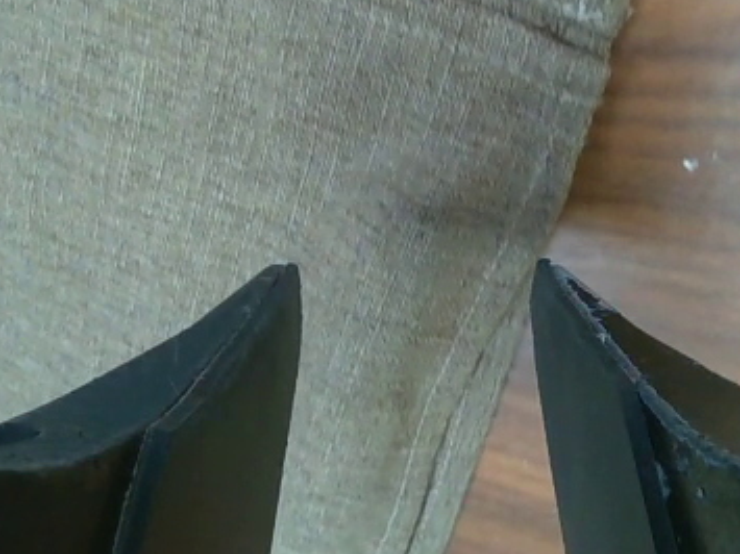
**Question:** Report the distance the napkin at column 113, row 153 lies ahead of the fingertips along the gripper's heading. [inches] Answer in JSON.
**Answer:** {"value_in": 1.8}

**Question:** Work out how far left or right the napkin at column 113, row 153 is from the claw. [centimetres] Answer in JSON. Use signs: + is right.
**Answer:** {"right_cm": -7.0}

